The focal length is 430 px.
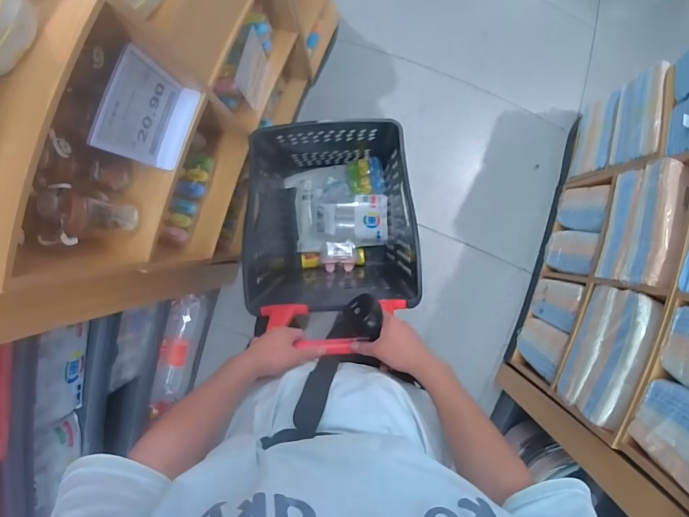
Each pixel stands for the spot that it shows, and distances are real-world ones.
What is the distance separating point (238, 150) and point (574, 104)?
4.275 ft

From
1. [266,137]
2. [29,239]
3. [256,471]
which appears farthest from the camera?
[266,137]

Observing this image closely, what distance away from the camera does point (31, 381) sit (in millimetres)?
596

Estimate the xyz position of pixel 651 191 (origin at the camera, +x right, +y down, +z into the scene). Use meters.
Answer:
(0.764, -0.207, 0.858)

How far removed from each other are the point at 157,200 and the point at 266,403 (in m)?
0.430

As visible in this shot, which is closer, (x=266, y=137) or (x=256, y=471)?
(x=256, y=471)

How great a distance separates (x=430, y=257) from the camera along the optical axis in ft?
5.013

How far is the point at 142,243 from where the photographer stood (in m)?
0.712

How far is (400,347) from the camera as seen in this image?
2.064 feet

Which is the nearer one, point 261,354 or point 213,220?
point 261,354

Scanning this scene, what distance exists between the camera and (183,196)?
1.036m

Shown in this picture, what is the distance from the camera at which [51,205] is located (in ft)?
1.585

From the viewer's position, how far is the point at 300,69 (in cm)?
143.0

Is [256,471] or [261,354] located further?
[261,354]

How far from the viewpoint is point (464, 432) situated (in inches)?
19.44

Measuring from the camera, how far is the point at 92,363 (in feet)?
2.746

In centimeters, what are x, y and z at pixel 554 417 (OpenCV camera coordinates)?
(58.4, 40.9, 100.3)

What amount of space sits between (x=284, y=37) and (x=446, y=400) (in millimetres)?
1009

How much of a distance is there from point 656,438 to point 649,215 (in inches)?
20.93

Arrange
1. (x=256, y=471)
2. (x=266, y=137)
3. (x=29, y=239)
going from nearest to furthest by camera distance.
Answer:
(x=256, y=471) < (x=29, y=239) < (x=266, y=137)

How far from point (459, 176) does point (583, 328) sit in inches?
28.78

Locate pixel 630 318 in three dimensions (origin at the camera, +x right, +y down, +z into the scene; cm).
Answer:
(67.0, 10.7, 82.5)

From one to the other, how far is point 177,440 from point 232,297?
4.210 ft
